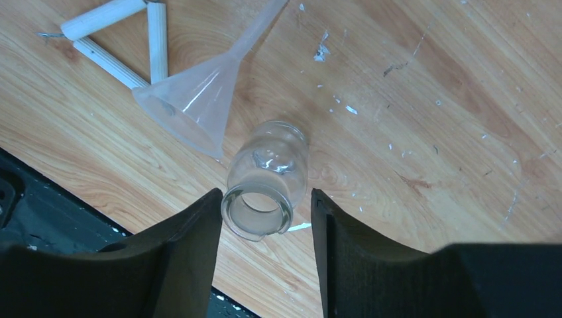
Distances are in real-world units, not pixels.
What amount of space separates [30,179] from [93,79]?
0.402ft

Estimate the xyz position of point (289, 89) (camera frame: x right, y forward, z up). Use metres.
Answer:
(0.008, 0.188, 0.045)

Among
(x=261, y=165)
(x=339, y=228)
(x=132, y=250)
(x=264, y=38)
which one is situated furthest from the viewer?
(x=264, y=38)

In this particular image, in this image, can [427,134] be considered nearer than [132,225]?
Yes

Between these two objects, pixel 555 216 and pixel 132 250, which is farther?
pixel 555 216

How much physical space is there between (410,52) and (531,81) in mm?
74

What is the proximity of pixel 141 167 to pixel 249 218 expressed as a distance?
0.428 feet

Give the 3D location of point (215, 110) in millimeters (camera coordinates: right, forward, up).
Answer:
(-41, 188, 31)

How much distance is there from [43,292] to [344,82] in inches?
6.89

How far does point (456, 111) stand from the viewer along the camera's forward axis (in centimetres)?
18.1

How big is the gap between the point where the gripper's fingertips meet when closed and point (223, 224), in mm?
109

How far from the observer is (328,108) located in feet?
0.623

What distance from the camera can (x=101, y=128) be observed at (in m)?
0.218

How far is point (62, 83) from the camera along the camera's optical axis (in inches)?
8.09

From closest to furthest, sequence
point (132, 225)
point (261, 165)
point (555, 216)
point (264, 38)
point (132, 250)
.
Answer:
point (132, 250)
point (261, 165)
point (264, 38)
point (555, 216)
point (132, 225)

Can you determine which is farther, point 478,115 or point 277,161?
point 478,115

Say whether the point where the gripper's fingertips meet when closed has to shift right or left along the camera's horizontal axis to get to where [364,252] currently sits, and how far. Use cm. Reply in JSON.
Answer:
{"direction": "right", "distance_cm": 2.6}

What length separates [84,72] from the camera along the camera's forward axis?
0.657ft

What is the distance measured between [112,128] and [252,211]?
0.144 meters

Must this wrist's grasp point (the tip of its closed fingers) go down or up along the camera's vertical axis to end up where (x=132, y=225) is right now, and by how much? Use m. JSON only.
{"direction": "down", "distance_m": 0.042}

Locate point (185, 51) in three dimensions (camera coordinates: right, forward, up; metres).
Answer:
(-0.061, 0.185, 0.069)

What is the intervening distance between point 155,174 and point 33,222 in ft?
0.471

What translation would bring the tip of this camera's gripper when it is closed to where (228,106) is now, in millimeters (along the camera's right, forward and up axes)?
(-26, 34, 52)

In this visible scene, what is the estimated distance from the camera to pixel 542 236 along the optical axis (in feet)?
0.694

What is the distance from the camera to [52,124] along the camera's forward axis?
22.2 cm

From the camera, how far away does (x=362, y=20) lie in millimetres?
166

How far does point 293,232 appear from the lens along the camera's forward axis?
237mm
